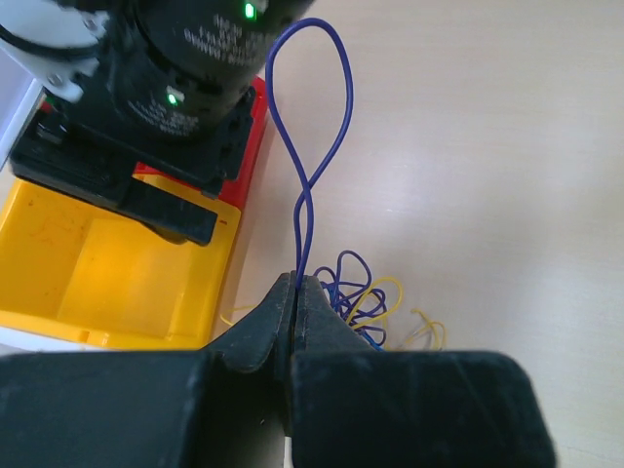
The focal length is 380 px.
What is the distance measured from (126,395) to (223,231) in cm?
26.9

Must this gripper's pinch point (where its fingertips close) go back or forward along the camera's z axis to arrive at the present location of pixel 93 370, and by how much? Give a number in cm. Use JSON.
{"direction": "back", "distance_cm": 11.7}

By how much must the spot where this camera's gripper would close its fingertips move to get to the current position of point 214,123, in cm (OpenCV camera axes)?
(-4.3, -7.3, 3.5)

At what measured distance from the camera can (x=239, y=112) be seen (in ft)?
0.729

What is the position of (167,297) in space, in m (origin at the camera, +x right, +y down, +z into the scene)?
(-0.127, 0.050, 0.327)

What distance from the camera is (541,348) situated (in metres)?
0.251

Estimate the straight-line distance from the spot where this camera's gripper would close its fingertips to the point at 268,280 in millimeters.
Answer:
167

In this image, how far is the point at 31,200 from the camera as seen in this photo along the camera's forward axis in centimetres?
31.9

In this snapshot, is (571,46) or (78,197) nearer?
(78,197)

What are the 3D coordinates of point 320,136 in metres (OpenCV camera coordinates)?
(0.005, -0.094, 0.347)

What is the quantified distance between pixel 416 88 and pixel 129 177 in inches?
10.20

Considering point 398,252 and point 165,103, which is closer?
point 165,103

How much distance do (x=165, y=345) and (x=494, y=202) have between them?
0.263m

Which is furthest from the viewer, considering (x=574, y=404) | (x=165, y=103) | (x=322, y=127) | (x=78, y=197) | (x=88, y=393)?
(x=322, y=127)

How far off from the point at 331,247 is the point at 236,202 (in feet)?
0.292

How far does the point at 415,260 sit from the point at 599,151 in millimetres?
160

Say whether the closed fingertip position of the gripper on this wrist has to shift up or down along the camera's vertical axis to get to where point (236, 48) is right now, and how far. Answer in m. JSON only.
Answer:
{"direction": "up", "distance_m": 0.083}

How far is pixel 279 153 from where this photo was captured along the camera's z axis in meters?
0.351

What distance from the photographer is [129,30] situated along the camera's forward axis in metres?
0.139

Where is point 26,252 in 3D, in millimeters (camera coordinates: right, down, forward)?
(-250, 11, 327)

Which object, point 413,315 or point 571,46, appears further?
point 571,46

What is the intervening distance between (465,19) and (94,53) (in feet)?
1.065

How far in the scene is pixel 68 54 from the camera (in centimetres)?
16.5

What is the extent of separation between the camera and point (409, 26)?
1.196 feet

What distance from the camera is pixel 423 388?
3.1 cm

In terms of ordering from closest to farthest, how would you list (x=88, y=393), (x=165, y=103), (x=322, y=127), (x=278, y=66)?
(x=88, y=393)
(x=165, y=103)
(x=322, y=127)
(x=278, y=66)

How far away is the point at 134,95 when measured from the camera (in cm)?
16.1
